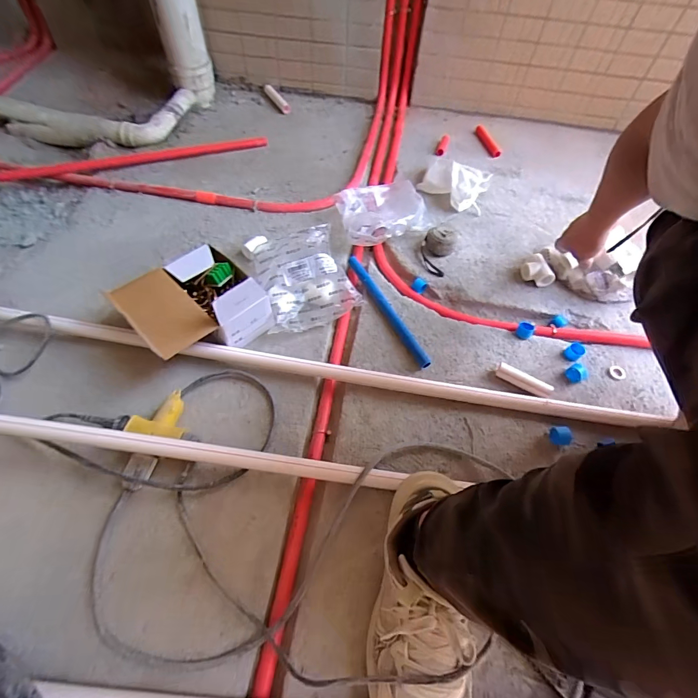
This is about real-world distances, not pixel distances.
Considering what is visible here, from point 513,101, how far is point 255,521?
4.199ft

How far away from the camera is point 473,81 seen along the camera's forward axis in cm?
108.7

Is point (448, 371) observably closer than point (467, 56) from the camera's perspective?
Yes

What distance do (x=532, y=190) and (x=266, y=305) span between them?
2.582 ft

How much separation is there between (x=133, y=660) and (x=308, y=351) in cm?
46.5

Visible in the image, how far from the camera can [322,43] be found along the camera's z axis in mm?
1042

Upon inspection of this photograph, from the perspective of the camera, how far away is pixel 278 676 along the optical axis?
0.457 meters

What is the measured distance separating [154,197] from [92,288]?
0.254 m

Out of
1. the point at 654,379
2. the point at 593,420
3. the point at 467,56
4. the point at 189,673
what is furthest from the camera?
the point at 467,56

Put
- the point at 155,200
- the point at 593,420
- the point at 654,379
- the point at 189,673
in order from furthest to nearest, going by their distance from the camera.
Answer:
the point at 155,200 → the point at 654,379 → the point at 593,420 → the point at 189,673

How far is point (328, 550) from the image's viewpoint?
0.524 metres

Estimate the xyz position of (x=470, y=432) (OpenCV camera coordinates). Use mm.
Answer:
(195, 134, 622)

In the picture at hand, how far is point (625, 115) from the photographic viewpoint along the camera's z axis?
1153 millimetres

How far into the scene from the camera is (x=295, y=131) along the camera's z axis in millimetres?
1061

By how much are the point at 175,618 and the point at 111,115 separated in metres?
1.185

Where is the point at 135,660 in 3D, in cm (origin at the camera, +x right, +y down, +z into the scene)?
(-24.4, 35.6, 44.4)

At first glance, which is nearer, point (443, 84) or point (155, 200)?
point (155, 200)

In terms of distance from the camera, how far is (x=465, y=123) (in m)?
1.140

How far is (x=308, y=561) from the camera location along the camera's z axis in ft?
1.691

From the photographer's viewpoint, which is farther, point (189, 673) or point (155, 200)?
point (155, 200)

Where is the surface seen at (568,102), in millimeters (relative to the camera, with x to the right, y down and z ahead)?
(634, -714, 1124)

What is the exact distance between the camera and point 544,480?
0.251 m

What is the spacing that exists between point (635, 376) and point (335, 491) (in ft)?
1.884
